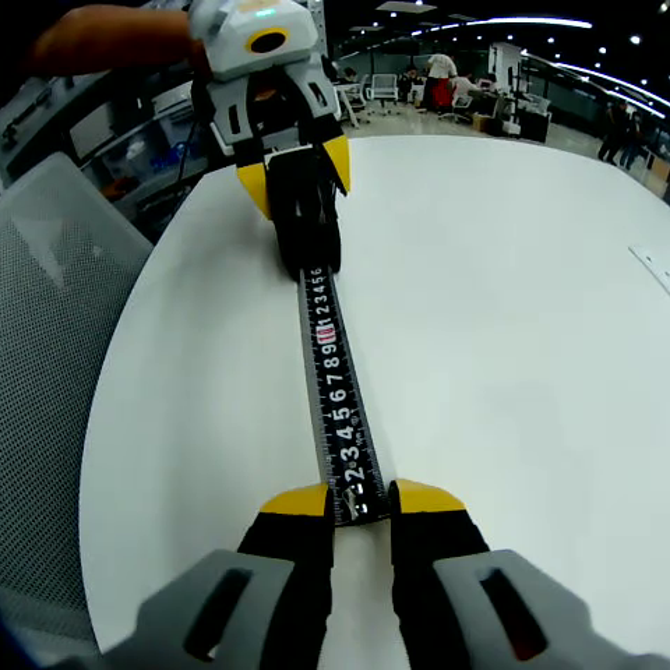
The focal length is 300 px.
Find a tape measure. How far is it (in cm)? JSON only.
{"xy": [346, 452], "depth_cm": 12.4}
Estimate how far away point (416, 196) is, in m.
0.302
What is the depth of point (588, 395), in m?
0.147
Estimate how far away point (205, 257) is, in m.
0.255
